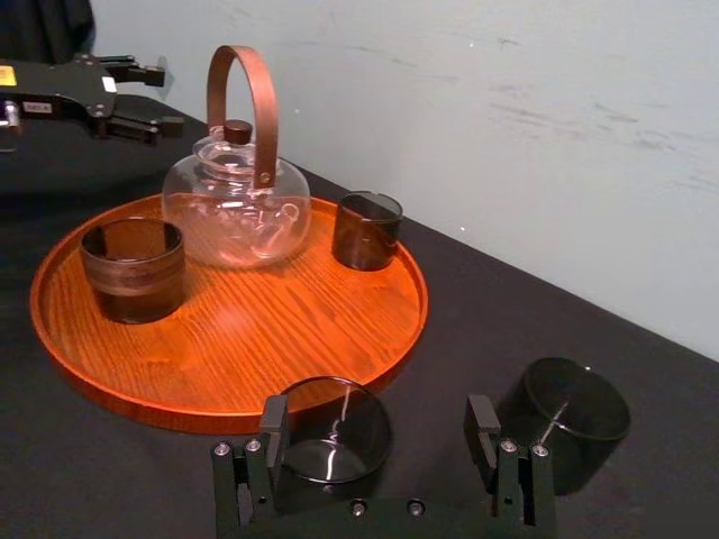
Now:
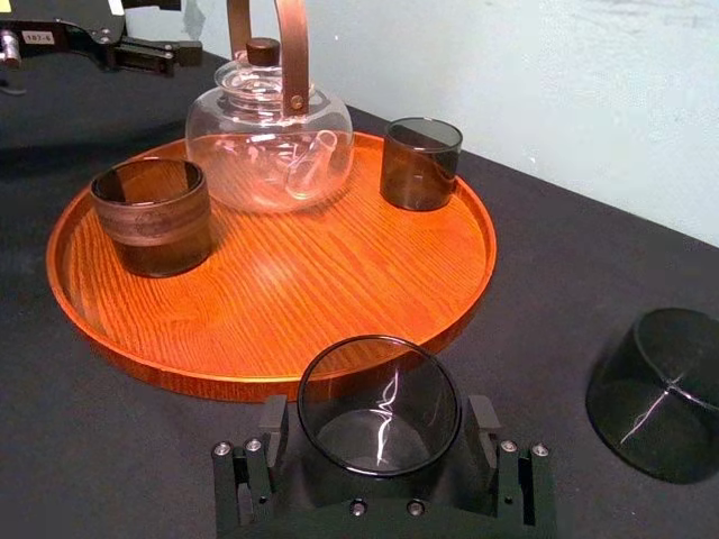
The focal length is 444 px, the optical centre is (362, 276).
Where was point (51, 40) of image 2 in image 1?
[48, 110]
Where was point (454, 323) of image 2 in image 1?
[391, 368]
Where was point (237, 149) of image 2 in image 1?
[208, 212]
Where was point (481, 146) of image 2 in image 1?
[419, 214]
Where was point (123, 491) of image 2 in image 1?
[107, 510]
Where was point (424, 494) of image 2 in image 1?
hidden
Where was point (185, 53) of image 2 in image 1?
[169, 127]
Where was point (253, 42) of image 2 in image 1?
[229, 123]
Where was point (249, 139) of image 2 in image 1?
[220, 205]
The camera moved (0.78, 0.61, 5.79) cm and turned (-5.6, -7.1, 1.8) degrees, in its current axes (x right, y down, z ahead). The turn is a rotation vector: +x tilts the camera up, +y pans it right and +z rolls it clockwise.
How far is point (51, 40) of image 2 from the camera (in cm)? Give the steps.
Same point in image 1: (48, 110)
Lens distortion: small
Without the rotation = (48, 110) rotated by (5.6, 7.1, -1.8) degrees = (109, 83)
Disparity in x = 109 - 51 = 58 px
Pixels from centre = 109 - 362 = -253 px
Depth = (focal length * move right - pixels from centre * move ahead) / disparity = (444 * 0.78 - (-253) * 5.79) / 58 = (346.32 - (-1464.87)) / 58 = 1811.19 / 58 = 31.2 cm
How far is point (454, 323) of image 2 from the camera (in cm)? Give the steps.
Same point in image 1: (391, 368)
Lens distortion: small
Without the rotation = (391, 368) rotated by (5.6, 7.1, -1.8) degrees = (448, 323)
Disparity in x = 448 - 454 = -6 px, too small to triangulate
Depth by eye ≈ 26.6 cm
